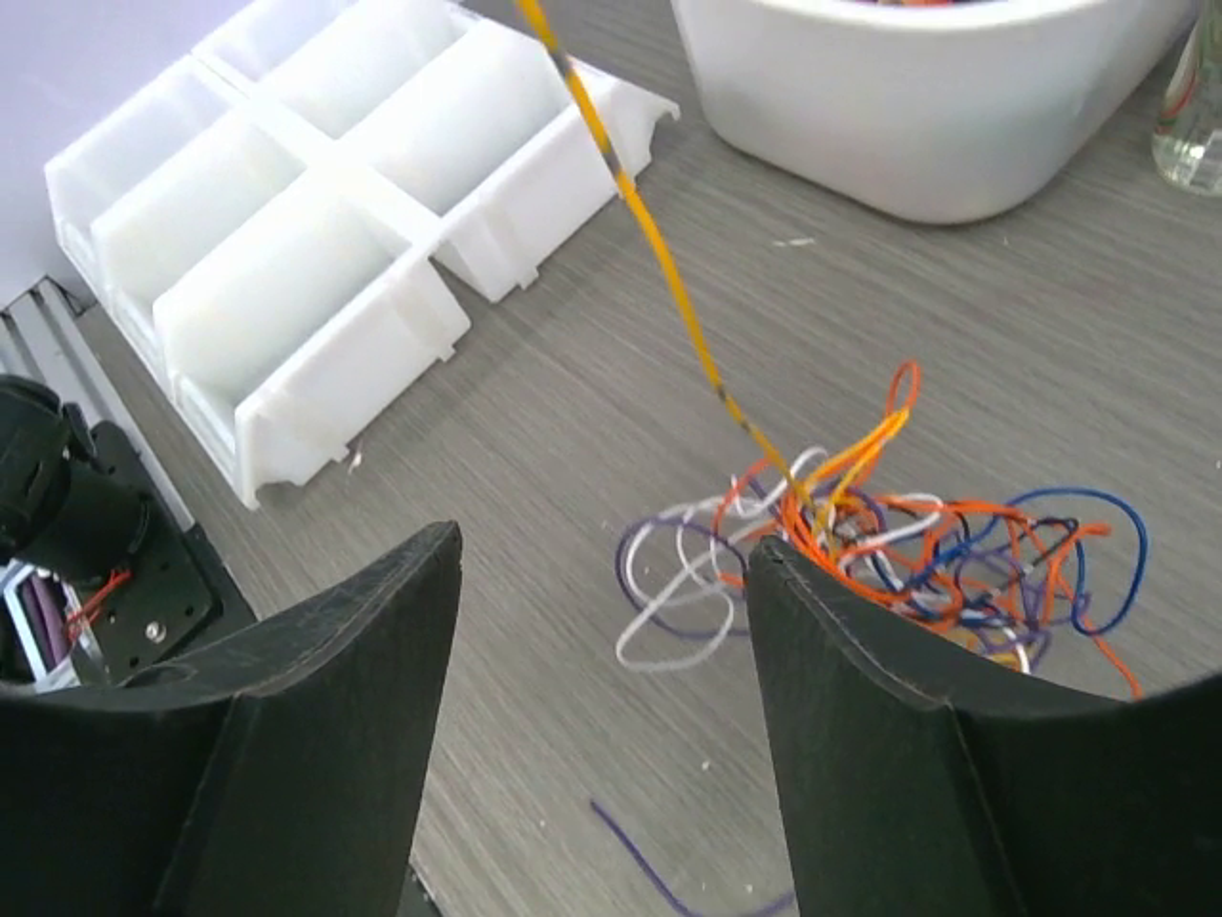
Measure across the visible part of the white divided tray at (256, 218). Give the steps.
True span ≈ 33.7 cm
Edge pixels: (138, 354), (536, 45)
Span in pixels = √((536 − 138)² + (354 − 45)²) = 504 px
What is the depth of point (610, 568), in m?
0.376
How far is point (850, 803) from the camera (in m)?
0.087
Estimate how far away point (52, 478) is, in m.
0.388
